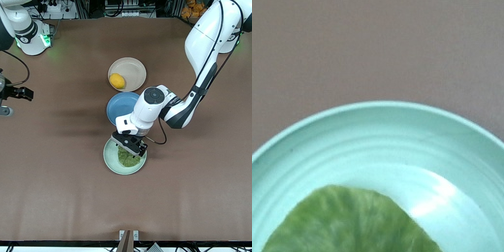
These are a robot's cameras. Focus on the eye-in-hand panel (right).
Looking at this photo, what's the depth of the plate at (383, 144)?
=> 227 mm.
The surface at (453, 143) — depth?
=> 221 mm.
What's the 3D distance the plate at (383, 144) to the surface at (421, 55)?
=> 74 mm.
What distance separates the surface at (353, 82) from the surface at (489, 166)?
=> 105 mm.
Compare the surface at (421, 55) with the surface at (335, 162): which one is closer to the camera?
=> The surface at (335, 162).
